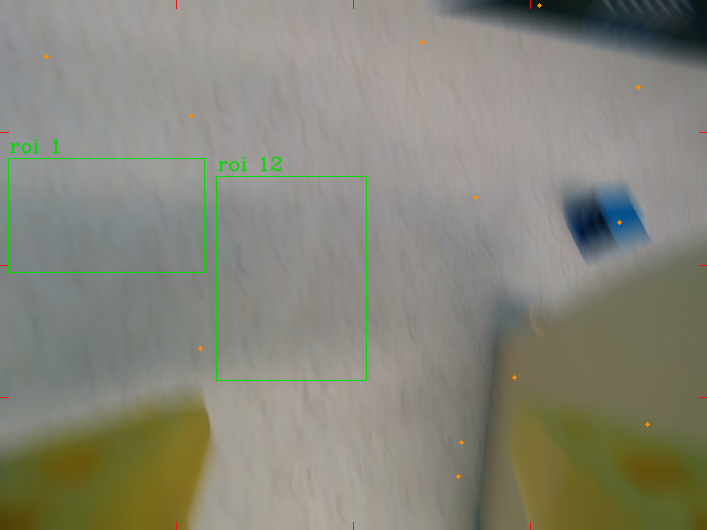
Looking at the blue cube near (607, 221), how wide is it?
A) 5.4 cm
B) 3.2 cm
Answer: B
